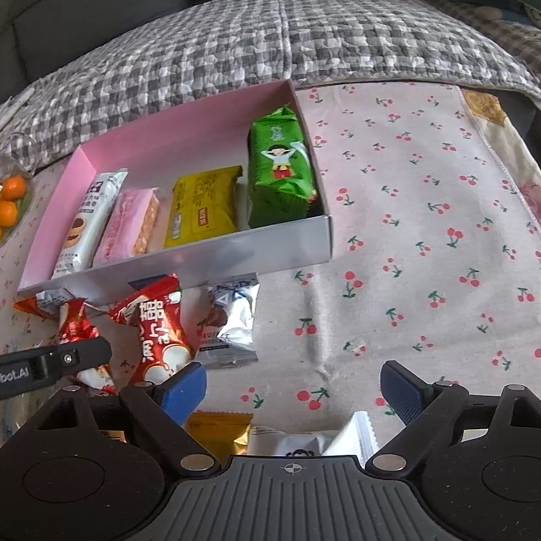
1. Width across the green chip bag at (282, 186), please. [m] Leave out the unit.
0.040
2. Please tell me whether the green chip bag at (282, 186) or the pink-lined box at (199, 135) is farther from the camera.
pink-lined box
